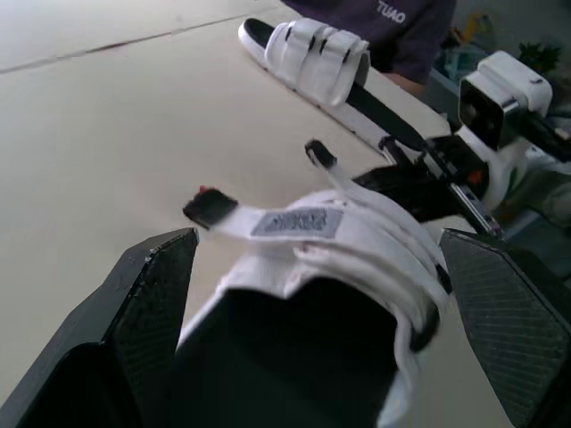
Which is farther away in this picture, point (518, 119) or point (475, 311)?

Point (518, 119) is further away.

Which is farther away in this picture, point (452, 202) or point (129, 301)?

Point (452, 202) is further away.

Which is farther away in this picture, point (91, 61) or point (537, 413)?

Point (91, 61) is further away.

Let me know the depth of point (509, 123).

About 20.4 cm.

